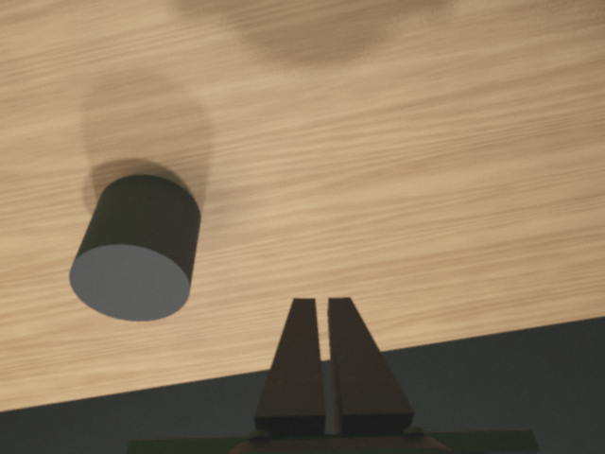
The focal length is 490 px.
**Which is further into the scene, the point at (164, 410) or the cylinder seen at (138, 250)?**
point at (164, 410)

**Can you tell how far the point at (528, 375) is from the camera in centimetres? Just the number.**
69.5

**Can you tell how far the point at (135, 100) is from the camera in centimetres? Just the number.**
24.0

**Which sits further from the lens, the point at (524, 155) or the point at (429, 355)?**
point at (429, 355)

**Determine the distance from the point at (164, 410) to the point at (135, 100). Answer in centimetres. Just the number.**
65.3

